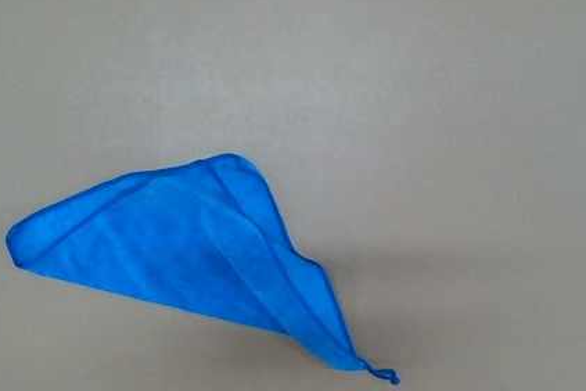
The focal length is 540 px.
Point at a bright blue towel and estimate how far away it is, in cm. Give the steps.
Position in the image: (189, 236)
Edges: (201, 313), (249, 161)
Apparent span = sqrt((249 - 201)^2 + (313 - 161)^2) = 159 px
Physical span: about 16.3 cm
Depth = focal length * physical span / apparent span = 540 * 16.3 / 159 = 55.4 cm
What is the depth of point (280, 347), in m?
0.564
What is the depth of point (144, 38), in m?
0.521
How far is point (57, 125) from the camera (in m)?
0.530
